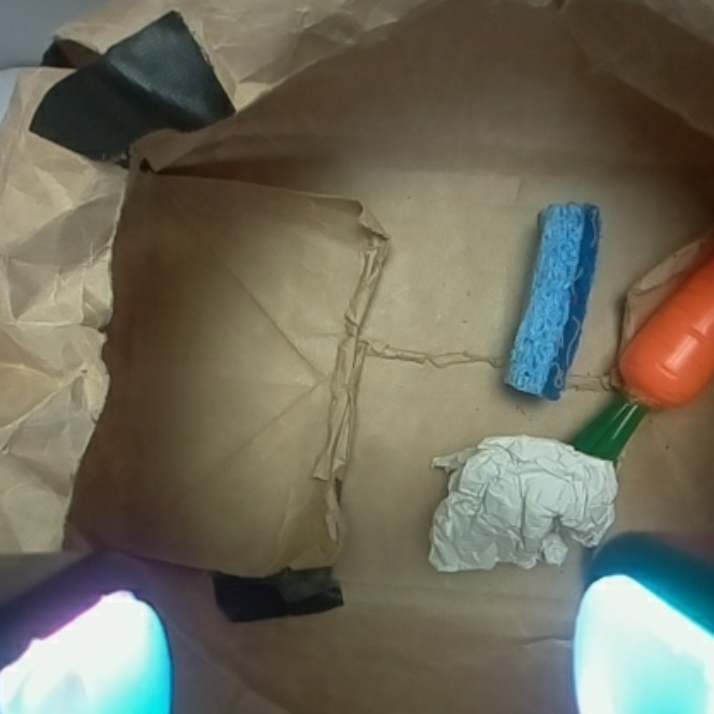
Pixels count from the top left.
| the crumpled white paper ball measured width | 5.7 cm. |
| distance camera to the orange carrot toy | 18.7 cm. |
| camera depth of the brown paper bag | 11.8 cm. |
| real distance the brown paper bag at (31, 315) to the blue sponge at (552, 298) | 15.6 cm. |
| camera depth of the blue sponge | 19.1 cm. |
